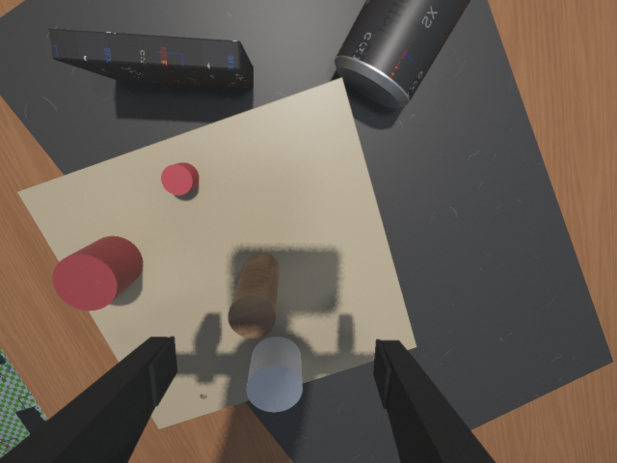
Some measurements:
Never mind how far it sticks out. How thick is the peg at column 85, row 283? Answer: 3 cm
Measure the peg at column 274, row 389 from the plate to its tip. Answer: 3 cm
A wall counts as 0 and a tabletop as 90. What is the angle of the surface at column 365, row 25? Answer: 38°
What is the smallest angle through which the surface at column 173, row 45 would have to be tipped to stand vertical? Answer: 90°
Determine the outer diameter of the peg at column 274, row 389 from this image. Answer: 3 cm
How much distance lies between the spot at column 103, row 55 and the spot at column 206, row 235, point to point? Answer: 10 cm
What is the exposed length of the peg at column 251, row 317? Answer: 6 cm
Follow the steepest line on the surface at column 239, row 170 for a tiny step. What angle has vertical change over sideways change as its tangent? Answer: 0°
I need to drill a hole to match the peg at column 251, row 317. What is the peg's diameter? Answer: 2 cm
